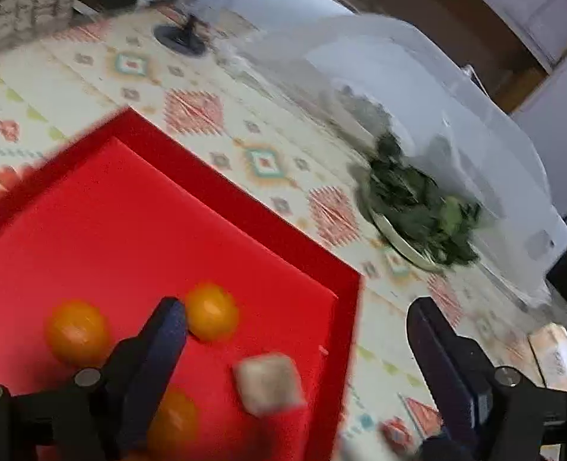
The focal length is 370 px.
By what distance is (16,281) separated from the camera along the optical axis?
0.163 meters

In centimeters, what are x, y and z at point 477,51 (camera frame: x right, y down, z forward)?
(83.2, -75.7, 127.2)

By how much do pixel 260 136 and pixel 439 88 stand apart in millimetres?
348

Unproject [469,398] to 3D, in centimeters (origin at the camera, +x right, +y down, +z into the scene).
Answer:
(4.0, 3.8, 6.6)

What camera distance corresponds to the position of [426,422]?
0.279 metres

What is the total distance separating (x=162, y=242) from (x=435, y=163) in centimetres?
45.2

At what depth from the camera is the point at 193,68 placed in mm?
406

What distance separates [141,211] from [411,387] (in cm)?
27.1

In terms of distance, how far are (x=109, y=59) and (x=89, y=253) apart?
238mm

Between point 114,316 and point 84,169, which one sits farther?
point 84,169

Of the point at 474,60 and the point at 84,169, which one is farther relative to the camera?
the point at 474,60

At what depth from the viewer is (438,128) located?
581 mm

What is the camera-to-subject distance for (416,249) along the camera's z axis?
0.410 metres

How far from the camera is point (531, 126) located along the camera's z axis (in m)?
1.292

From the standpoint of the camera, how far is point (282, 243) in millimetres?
289

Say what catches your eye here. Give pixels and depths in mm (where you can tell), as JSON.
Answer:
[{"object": "white mesh food cover", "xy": [418, 70]}, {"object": "red tray", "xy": [236, 196], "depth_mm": 273}]

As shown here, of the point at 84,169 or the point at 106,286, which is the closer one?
the point at 106,286

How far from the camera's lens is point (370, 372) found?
281 millimetres
